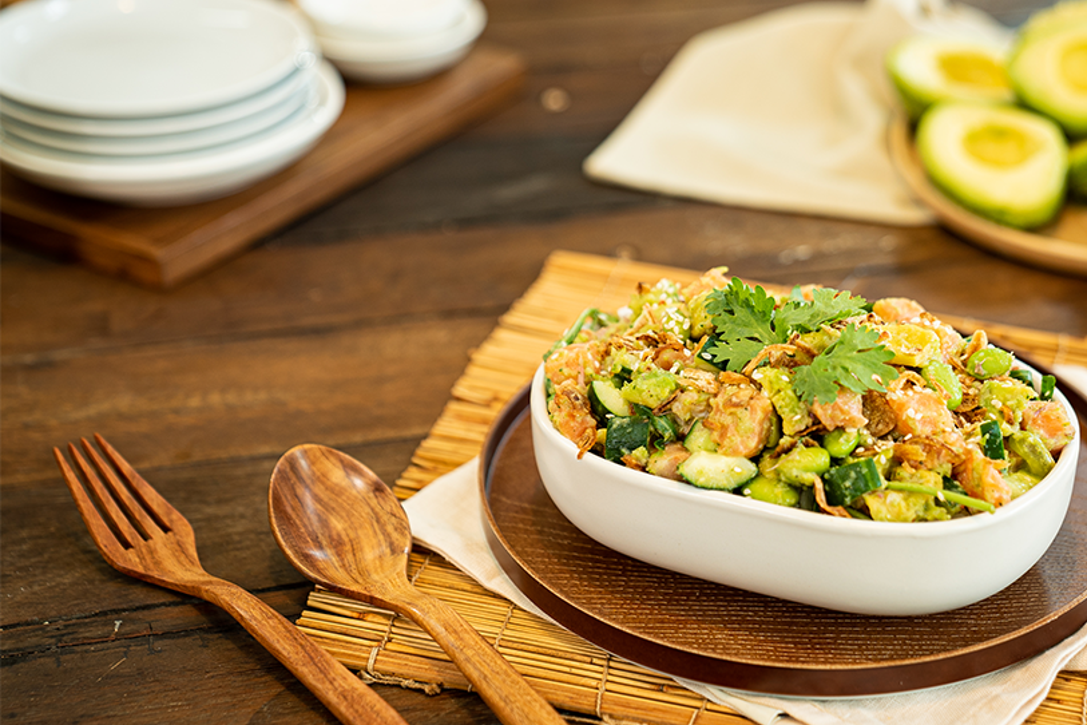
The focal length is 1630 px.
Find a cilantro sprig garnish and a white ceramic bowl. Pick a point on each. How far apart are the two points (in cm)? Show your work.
Cilantro sprig garnish: pixel (794, 317), depth ≈ 58.7 cm
White ceramic bowl: pixel (802, 534), depth ≈ 54.4 cm
Gap across the image ≈ 7.3 cm
Depth gap = 58.7 - 54.4 = 4.3 cm
Straight-line distance = √(gap across the image² + depth gap²) = √(7.3² + 4.3²) = 8.5 cm
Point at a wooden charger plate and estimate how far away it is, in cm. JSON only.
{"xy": [802, 630], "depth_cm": 56.9}
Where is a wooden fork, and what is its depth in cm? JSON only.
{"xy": [179, 569], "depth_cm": 61.5}
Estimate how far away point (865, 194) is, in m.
0.911
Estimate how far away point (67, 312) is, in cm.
79.4
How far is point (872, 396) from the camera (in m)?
0.569
